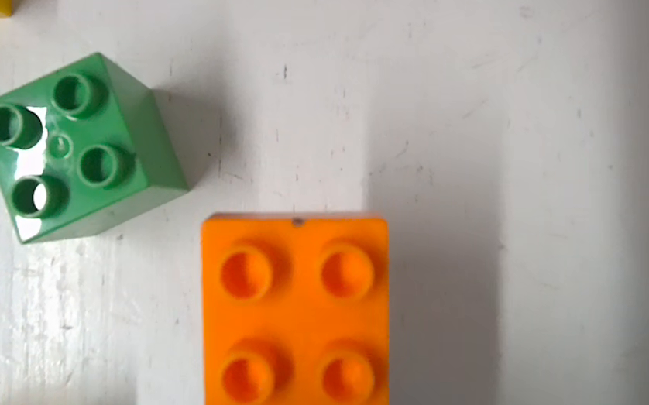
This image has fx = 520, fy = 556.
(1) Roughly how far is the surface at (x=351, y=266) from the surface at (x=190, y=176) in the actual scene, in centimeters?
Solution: 8.1
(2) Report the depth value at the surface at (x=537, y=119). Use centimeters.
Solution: 15.5
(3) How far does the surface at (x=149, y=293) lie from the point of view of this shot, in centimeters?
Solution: 15.1
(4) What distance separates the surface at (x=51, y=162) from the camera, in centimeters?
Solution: 11.3
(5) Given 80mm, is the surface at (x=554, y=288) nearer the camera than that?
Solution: No.
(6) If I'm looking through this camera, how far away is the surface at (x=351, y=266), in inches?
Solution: 3.4
